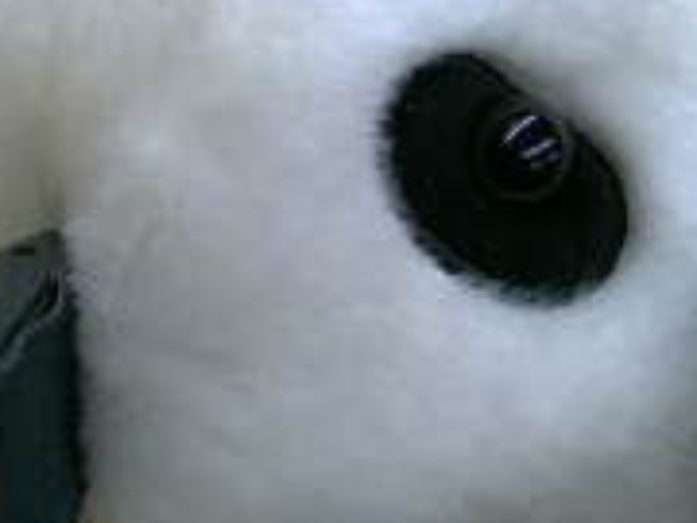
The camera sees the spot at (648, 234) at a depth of 8 cm.
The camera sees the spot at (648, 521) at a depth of 8 cm.
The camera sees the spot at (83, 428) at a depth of 8 cm.
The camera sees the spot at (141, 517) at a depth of 8 cm.
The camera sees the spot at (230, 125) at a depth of 7 cm.
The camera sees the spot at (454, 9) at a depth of 8 cm.
